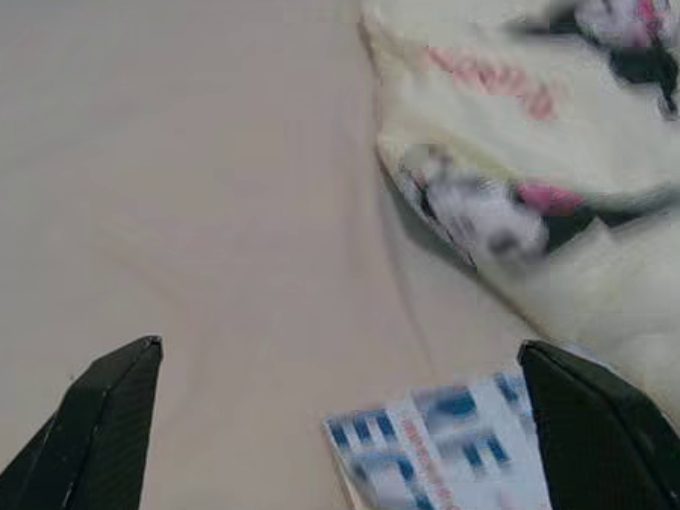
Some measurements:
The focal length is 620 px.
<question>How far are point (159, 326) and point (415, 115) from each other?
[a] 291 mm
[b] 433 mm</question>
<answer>a</answer>
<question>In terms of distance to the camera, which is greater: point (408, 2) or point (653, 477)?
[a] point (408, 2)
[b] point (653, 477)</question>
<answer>a</answer>
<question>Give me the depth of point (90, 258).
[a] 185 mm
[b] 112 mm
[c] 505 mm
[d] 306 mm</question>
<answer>c</answer>
